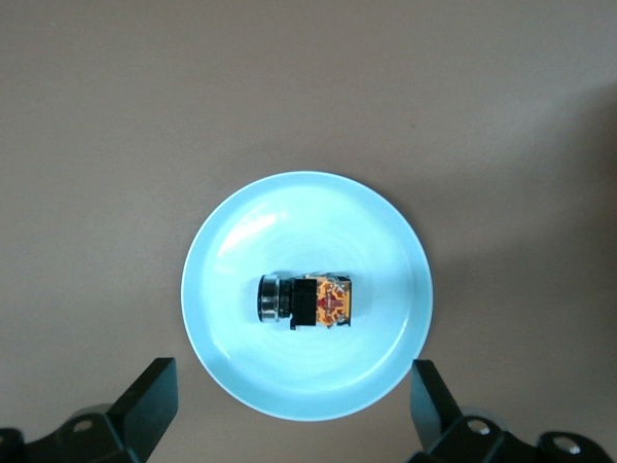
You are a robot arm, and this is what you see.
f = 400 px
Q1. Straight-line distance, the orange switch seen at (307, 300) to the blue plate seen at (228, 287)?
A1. 2.6 inches.

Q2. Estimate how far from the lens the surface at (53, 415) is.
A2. 13.1 inches.

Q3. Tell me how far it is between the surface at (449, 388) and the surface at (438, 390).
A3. 8.2 inches.

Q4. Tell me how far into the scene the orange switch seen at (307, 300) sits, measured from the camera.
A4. 11.0 inches.

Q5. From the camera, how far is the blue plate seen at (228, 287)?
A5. 12.1 inches.

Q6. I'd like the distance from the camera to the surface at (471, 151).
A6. 11.8 inches.

